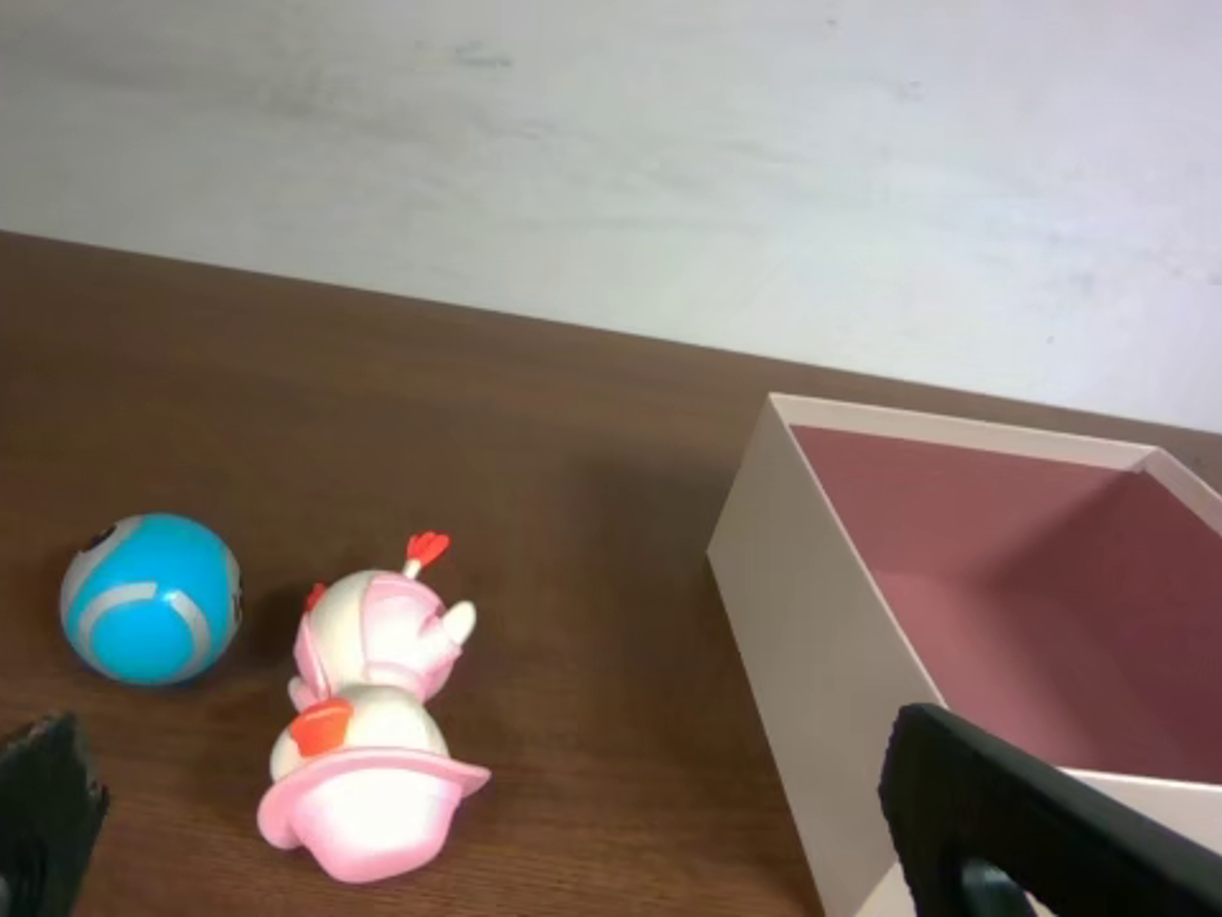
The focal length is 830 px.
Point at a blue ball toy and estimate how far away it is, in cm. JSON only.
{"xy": [154, 576], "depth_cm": 26.6}
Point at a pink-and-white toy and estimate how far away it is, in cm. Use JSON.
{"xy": [370, 788], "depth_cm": 22.8}
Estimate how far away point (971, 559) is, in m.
0.413
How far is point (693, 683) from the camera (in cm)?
34.0
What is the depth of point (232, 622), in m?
0.287
